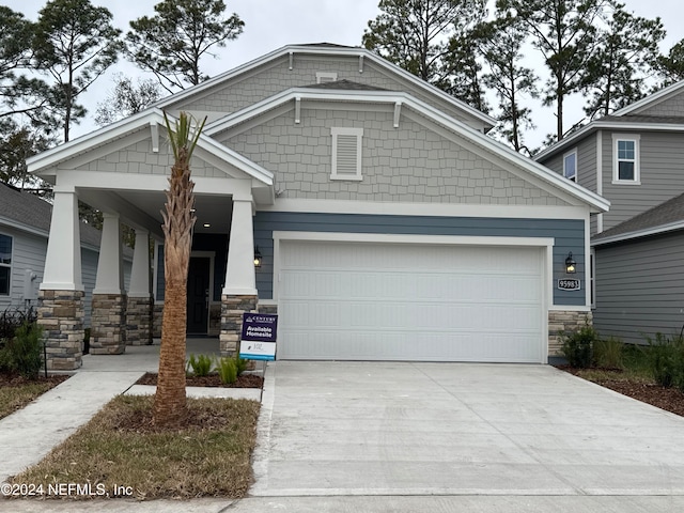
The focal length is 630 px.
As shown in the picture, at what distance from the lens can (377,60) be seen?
669 inches

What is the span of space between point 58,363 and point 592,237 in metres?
13.2

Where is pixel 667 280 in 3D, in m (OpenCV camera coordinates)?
(7.25, 0.54, 13.95)

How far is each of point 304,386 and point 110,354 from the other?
474 cm

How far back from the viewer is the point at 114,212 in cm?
1191

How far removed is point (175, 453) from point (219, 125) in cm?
754

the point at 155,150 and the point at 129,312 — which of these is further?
the point at 129,312

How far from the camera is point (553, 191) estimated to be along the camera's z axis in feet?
40.2

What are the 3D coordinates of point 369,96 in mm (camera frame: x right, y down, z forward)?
(517, -3033, 11883)

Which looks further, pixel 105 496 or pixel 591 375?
pixel 591 375

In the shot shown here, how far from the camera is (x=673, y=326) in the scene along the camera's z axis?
13.7 meters

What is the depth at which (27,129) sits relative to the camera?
28.1 meters

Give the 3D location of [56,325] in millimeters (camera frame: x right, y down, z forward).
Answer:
(-4292, 1035, 9398)

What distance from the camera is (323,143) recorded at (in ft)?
39.5

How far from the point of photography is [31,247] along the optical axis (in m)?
16.7

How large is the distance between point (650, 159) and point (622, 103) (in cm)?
1142

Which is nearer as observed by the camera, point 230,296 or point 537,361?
point 230,296

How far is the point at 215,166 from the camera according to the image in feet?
32.1

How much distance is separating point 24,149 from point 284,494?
26730 millimetres

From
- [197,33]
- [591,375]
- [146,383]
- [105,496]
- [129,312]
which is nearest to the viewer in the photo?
[105,496]

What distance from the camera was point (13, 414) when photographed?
712cm

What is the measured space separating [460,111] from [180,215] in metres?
12.2

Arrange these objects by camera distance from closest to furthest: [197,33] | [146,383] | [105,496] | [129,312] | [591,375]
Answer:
[105,496]
[146,383]
[591,375]
[129,312]
[197,33]
